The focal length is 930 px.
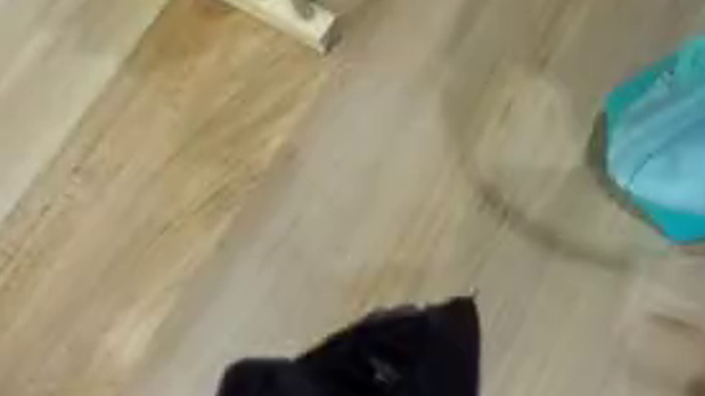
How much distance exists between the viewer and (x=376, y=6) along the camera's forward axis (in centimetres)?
46.1

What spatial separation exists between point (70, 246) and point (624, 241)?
0.824 ft

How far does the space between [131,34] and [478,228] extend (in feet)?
0.640

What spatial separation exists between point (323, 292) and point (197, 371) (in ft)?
0.210

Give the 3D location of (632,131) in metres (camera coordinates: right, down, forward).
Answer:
(0.114, -0.028, 0.371)

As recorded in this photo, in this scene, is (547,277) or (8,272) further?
(8,272)

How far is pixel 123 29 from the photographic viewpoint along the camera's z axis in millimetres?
477

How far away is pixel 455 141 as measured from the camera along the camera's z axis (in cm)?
43.2

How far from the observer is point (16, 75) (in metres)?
0.477

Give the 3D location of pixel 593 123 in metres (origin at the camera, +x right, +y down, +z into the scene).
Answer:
(0.112, -0.035, 0.425)

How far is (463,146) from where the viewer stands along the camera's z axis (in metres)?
0.431

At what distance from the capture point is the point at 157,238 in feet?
1.442

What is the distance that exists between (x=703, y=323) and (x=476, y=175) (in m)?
0.122

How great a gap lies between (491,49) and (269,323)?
0.165m

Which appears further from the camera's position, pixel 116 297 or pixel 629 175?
pixel 116 297

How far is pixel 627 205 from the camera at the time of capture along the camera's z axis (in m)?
0.410

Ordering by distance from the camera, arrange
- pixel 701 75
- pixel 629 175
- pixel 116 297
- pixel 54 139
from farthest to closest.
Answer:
pixel 54 139 > pixel 116 297 > pixel 629 175 > pixel 701 75

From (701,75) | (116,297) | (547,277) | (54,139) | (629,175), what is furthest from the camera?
(54,139)

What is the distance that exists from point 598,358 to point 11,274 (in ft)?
0.874

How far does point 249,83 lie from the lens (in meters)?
0.458

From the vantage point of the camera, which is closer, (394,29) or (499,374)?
(499,374)

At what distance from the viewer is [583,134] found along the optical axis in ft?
1.391

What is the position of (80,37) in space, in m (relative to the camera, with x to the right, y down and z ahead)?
(-0.129, -0.077, 0.479)
